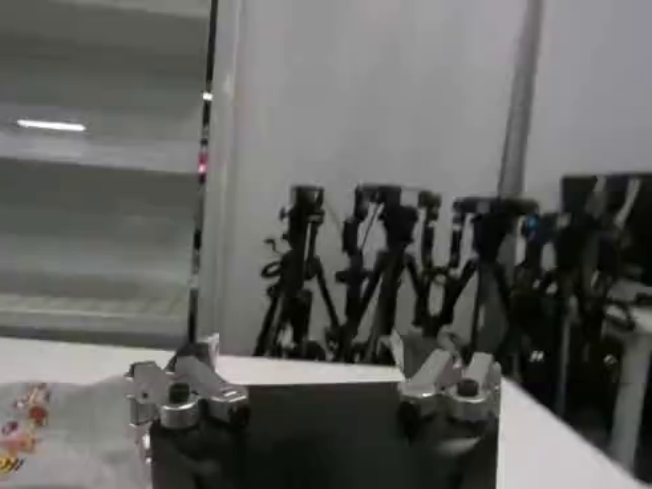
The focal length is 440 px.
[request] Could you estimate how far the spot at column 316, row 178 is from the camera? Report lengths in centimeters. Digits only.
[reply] 159.0
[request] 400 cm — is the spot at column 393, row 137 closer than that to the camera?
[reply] yes
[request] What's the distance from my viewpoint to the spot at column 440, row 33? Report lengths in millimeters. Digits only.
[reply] 1652
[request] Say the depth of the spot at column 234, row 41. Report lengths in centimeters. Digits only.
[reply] 139.7
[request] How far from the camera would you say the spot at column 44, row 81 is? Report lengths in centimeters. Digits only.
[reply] 125.1
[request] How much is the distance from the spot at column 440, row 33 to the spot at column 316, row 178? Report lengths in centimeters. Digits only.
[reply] 70.5
